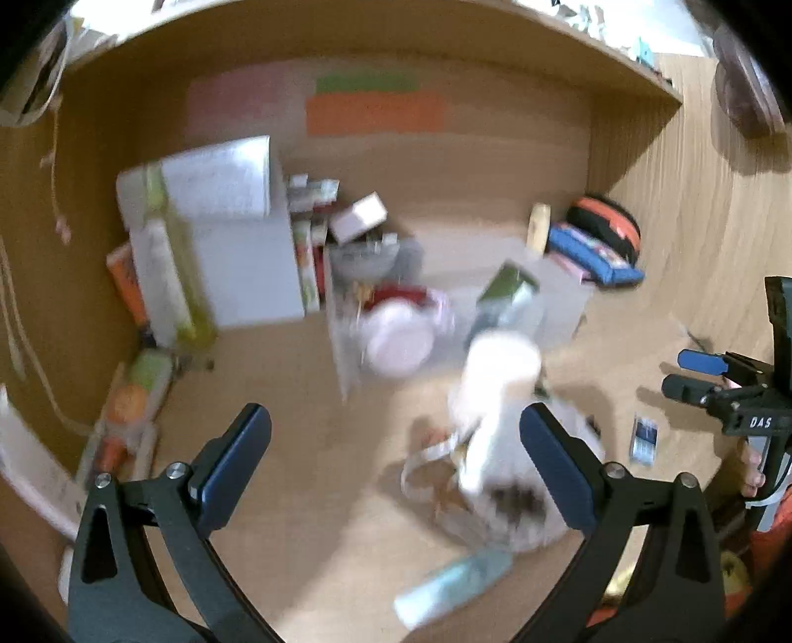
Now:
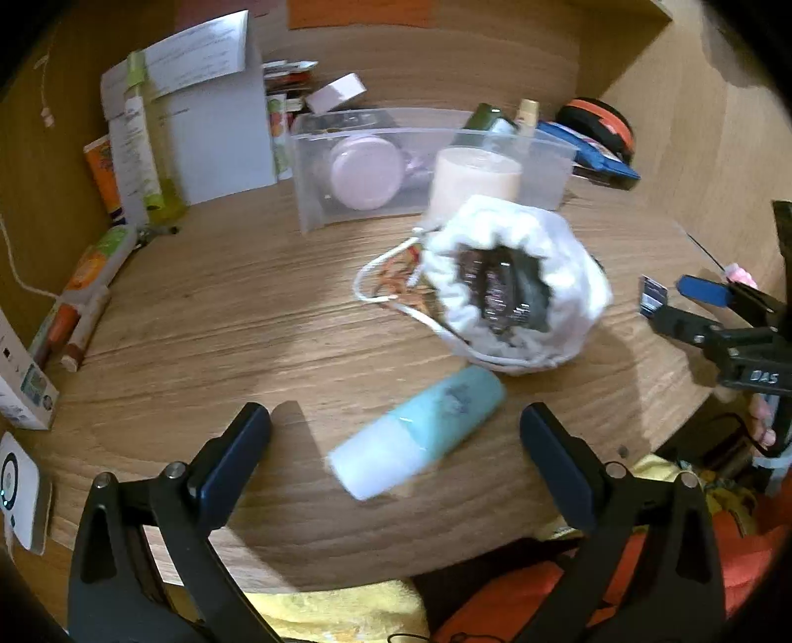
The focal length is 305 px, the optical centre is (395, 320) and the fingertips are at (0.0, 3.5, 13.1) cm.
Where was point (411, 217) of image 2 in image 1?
[439, 375]
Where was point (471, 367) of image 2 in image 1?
[488, 549]
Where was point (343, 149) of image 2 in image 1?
[379, 326]
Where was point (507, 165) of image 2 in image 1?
[528, 358]
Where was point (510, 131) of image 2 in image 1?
[531, 294]
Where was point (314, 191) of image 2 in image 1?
[351, 355]
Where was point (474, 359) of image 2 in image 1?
[491, 545]
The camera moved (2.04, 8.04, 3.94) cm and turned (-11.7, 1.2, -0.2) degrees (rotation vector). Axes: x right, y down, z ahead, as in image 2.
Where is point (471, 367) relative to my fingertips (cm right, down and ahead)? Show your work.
In image 1: (488, 549)
Lens distortion: too large to triangulate
Depth by eye: about 12.2 cm
Right of the camera = (x - centre x) * depth / focal length = (471 - 395) * 12.2 / 305 = 3.0 cm
Down from the camera = (y - centre y) * depth / focal length = (367 - 320) * 12.2 / 305 = 1.9 cm
From the fingertips = (right, down, depth) - fingertips = (3.0, 1.9, 12.2) - (0.0, 3.5, 13.1) = (3.0, -1.6, -0.9) cm
Would the fingertips close on that exact spot? maybe
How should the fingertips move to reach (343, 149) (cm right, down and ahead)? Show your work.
In image 1: (379, 326)
Lens distortion: too large to triangulate
Depth by eye: about 18.2 cm
Right of the camera: about -3.6 cm
Down from the camera: about -11.6 cm
From the fingertips = (right, down, depth) - fingertips = (-3.6, -11.6, 18.2) - (0.0, 3.5, 13.1) = (-3.6, -15.1, 5.1) cm
Would the fingertips close on that exact spot? no
